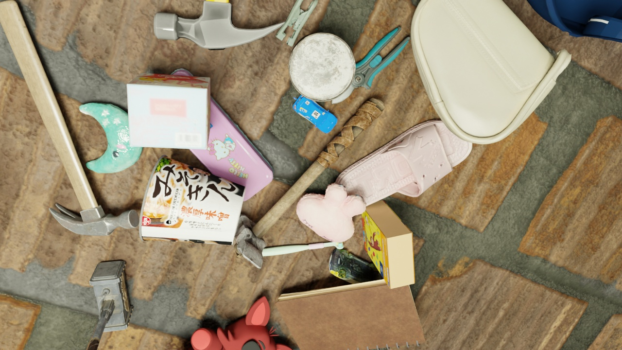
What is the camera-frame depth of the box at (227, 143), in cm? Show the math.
Opposite edges: (210, 106), (273, 177)
True size parallel to the image plane ≈ 14.1 cm
Size in pixels = √((273 - 210)² + (177 - 106)²) = 95 px
Focal length ≈ 450 px
Depth = focal length × true size / size in pixels = 450 × 14.1 / 95 = 66.8 cm
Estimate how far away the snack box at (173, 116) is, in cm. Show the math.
Opposite edges: (127, 111), (209, 111)
True size parallel to the image plane ≈ 10.5 cm
Size in pixels = 209 - 127 = 82 px
Depth = focal length × true size / size in pixels = 450 × 10.5 / 82 = 57.6 cm
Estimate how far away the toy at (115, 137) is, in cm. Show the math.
Opposite edges: (110, 103), (110, 173)
True size parallel to the image plane ≈ 9.9 cm
Size in pixels = 173 - 103 = 70 px
Depth = focal length × true size / size in pixels = 450 × 9.9 / 70 = 63.6 cm
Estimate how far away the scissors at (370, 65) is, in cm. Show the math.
Opposite edges: (400, 26), (334, 103)
True size parallel to the image plane ≈ 15.4 cm
Size in pixels = √((400 - 334)² + (103 - 26)²) = 101 px
Depth = focal length × true size / size in pixels = 450 × 15.4 / 101 = 68.6 cm
